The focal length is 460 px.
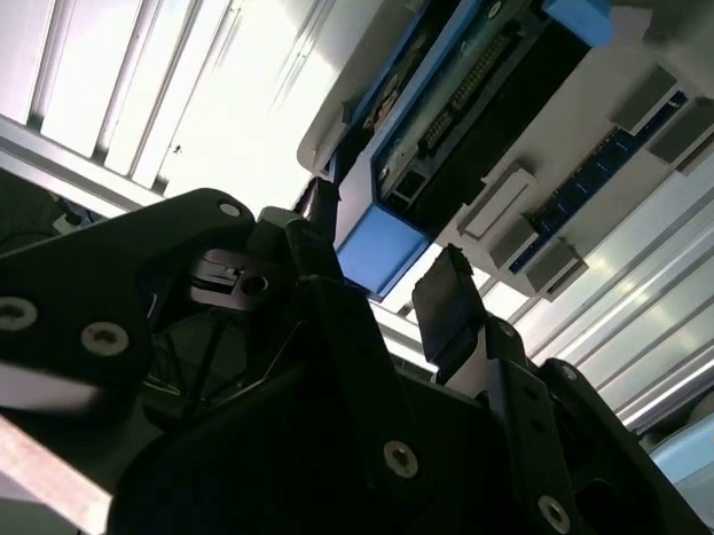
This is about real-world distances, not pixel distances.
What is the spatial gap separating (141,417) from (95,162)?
281mm

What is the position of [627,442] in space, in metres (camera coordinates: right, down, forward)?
(0.058, 0.038, 0.098)

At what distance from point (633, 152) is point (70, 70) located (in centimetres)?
32.7

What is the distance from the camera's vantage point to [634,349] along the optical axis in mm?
385

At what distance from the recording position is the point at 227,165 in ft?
0.966

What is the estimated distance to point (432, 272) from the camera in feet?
0.503

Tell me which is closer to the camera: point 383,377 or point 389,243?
point 383,377

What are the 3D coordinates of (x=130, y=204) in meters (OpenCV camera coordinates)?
(-0.155, -0.043, 0.308)

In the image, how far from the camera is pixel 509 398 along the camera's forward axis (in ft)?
0.290

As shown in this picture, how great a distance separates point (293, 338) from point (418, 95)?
100 millimetres

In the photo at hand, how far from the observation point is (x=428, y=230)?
142 millimetres

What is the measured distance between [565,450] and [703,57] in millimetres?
113

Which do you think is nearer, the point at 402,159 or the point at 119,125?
the point at 402,159

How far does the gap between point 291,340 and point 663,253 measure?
1.121 ft

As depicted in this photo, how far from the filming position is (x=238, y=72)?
10.37 inches

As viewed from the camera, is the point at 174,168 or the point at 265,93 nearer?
the point at 265,93

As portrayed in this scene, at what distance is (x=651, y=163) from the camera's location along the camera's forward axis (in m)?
0.288

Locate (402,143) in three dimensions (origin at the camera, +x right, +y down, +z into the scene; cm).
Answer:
(1.4, -3.9, 14.2)

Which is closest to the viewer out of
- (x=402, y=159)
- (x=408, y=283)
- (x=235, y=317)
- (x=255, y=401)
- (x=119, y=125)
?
(x=255, y=401)

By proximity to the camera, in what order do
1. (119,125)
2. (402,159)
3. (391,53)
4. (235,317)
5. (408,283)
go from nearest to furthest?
(235,317) → (402,159) → (391,53) → (119,125) → (408,283)

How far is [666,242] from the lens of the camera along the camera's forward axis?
1.076 feet

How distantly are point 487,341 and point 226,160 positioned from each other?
0.232 meters

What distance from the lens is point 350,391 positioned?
2.76 inches
